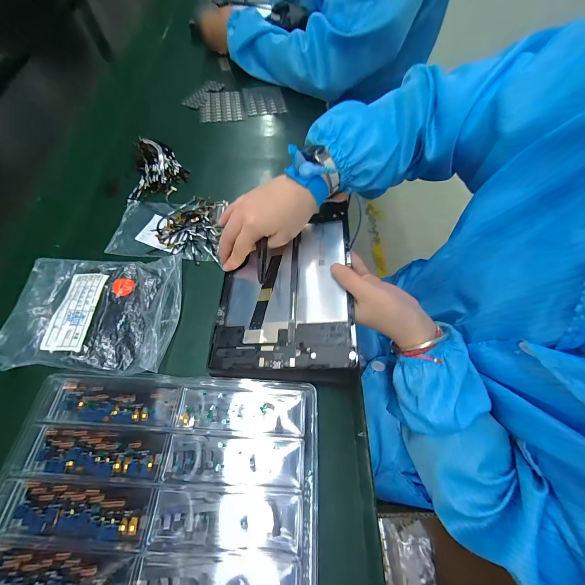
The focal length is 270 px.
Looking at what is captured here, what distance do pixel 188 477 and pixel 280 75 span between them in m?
0.698

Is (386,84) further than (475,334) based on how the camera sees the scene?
Yes

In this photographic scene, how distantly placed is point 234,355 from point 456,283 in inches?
9.66

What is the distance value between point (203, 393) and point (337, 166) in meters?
0.271

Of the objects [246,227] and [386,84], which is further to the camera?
[386,84]

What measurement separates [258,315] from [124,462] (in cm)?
18.0

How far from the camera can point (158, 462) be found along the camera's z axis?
0.243 m

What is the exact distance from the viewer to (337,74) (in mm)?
518

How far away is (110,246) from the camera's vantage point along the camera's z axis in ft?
1.221

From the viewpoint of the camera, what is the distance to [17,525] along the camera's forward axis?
223mm

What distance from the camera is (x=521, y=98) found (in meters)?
0.210

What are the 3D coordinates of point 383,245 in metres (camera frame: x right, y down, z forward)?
(0.450, -0.232, 1.329)

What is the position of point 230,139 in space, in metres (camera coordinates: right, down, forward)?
(-0.114, -0.281, 0.495)

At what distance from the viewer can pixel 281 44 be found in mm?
520

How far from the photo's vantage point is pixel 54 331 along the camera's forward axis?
288mm

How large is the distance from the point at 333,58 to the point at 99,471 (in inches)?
26.62

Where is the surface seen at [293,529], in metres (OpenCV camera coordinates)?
(0.001, 0.199, 0.226)

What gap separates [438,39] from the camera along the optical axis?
1.871ft

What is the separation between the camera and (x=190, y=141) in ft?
1.608

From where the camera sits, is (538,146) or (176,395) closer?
(538,146)

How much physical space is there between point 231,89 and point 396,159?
1.513ft

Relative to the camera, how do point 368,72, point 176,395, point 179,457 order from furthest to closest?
point 368,72 > point 176,395 > point 179,457

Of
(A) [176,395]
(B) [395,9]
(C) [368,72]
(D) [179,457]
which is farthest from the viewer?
(C) [368,72]
